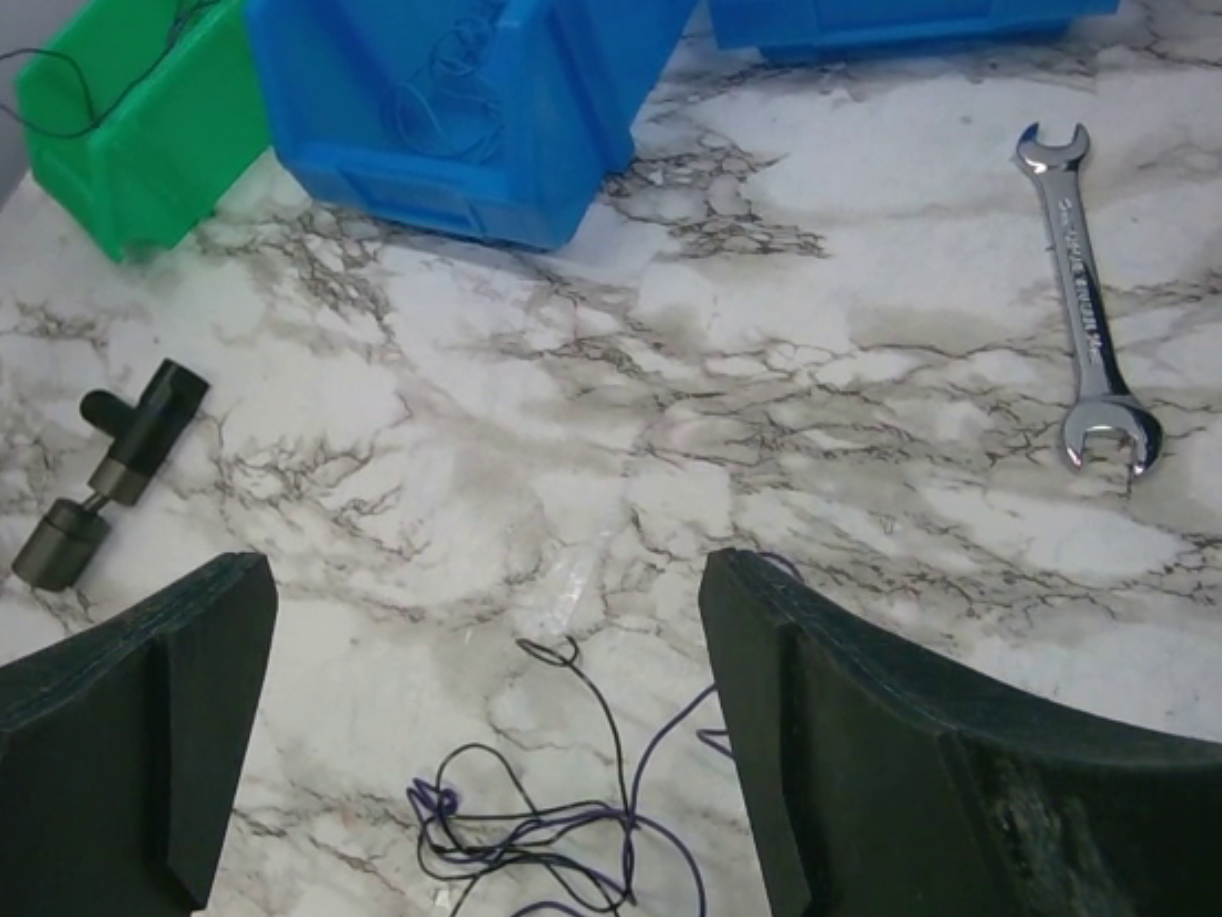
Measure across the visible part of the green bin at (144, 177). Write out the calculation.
Actual size ~ 13.3 cm
Opposite edges: (88, 5), (249, 163)
Size in the image = sqrt((249 - 88)**2 + (163 - 5)**2) = 226 px
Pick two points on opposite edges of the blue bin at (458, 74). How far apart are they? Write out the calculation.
Actual size ~ 18.1 cm
Opposite edges: (261, 87), (650, 87)
Size in the image = 650 - 261 = 389 px
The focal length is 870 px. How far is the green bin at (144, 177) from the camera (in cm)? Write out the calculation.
Depth = focal length * actual size / size in the image = 870 * 13.3 / 226 = 51.2 cm
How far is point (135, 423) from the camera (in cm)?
43.1
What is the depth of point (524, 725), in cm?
32.4
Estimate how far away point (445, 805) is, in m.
0.322
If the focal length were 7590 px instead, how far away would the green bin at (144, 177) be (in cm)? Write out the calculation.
Depth = focal length * actual size / size in the image = 7590 * 13.3 / 226 = 446.7 cm
